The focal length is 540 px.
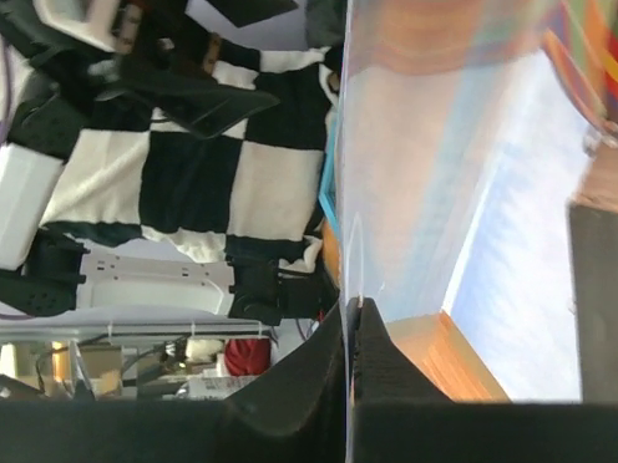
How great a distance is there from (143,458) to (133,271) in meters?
0.720

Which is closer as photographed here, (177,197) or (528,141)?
(528,141)

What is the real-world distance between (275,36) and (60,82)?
0.516 m

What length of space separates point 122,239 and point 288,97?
0.330 metres

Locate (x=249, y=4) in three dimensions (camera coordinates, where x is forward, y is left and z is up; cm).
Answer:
(48.0, 5.0, 19.9)

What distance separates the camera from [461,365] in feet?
1.448

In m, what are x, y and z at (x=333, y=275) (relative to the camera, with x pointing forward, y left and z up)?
(0.822, -0.039, -0.068)

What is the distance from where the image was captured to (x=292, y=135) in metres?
0.809

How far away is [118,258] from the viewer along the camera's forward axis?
72.7 centimetres

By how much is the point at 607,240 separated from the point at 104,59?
43.0cm

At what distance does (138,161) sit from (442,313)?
1.629 ft

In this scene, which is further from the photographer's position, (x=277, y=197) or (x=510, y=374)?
(x=277, y=197)

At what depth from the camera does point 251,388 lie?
0.289ft

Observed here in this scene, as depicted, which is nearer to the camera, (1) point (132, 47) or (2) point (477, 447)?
(2) point (477, 447)

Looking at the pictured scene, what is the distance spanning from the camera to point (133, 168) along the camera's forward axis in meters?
0.783

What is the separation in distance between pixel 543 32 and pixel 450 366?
0.279m

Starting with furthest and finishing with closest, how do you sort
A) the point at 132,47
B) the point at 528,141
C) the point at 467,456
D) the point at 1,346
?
the point at 1,346, the point at 132,47, the point at 528,141, the point at 467,456

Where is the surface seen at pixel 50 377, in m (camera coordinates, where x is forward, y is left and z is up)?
(1.084, 0.487, -0.280)

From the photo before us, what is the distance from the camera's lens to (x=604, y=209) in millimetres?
293

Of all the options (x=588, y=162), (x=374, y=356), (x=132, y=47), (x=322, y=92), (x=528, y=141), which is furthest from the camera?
(x=322, y=92)

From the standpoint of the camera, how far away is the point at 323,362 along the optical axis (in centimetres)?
9.7

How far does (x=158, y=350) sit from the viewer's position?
1.132 metres

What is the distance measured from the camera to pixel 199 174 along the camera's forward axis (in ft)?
2.618
